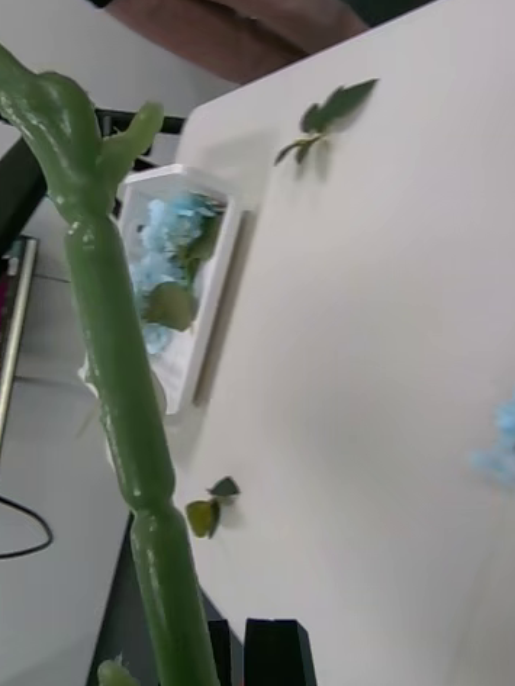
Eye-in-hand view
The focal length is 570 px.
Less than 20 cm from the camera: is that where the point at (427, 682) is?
no
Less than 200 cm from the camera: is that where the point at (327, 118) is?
yes
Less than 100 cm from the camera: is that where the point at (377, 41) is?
yes
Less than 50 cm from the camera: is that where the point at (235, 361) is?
no
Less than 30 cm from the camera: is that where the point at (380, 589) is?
no
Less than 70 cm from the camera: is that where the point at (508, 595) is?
yes
